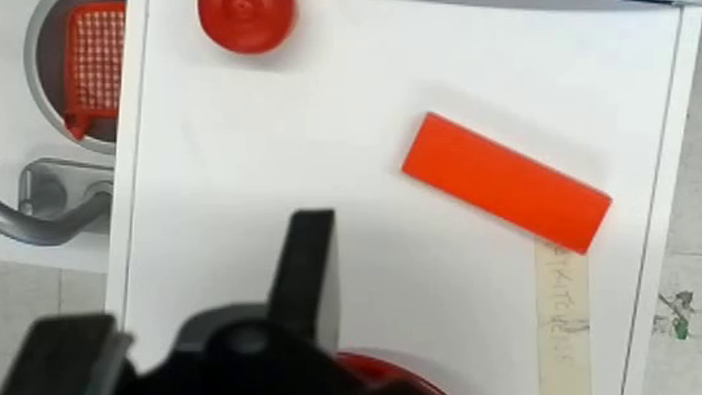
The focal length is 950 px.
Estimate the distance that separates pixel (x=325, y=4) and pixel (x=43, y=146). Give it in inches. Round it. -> 20 in
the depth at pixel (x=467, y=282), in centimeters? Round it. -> 44 cm
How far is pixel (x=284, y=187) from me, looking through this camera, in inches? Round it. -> 18 in
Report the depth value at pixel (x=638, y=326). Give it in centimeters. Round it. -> 43 cm
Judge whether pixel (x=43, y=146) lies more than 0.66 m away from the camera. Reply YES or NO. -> YES
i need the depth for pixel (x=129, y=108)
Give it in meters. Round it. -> 0.45 m
